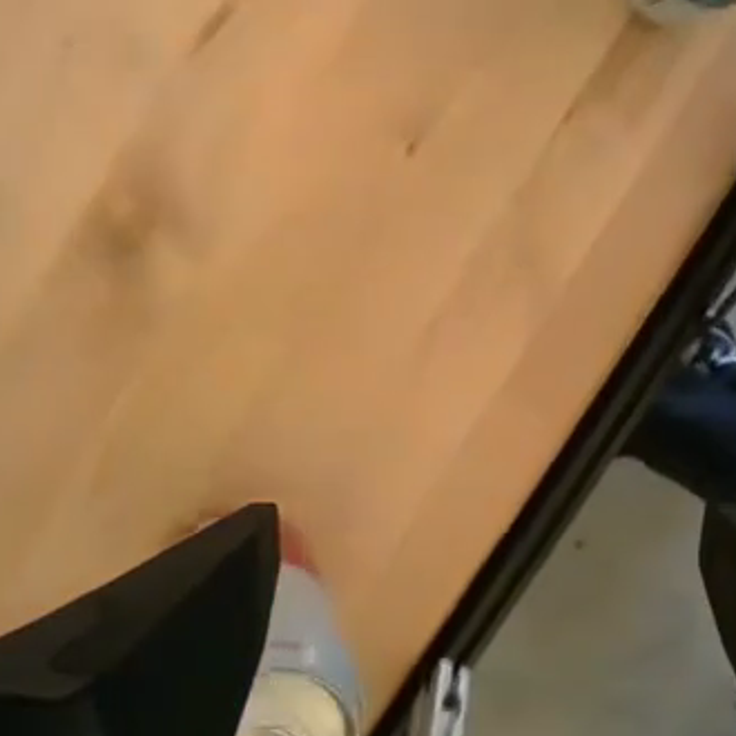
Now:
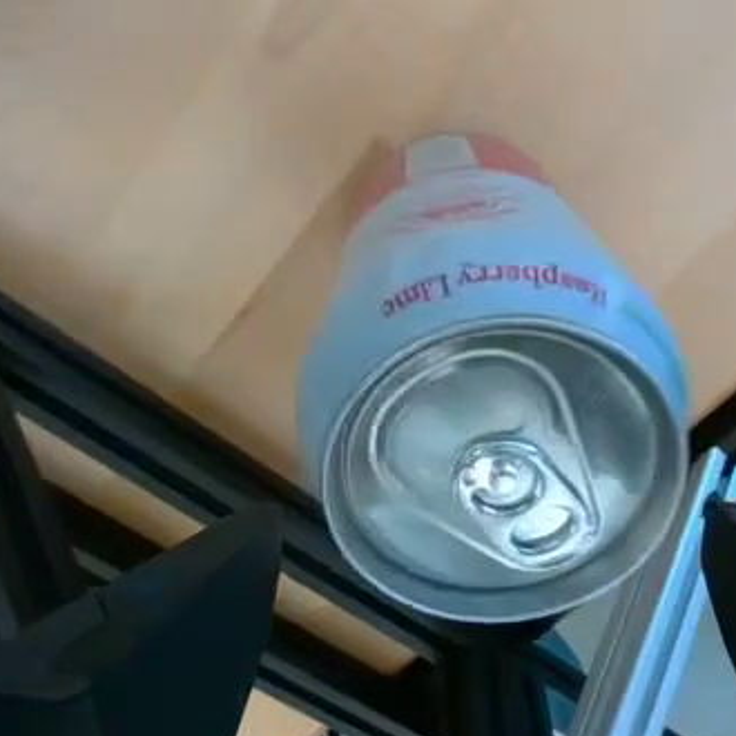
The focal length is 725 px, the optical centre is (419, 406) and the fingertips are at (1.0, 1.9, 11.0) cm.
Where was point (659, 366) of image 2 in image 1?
[350, 697]
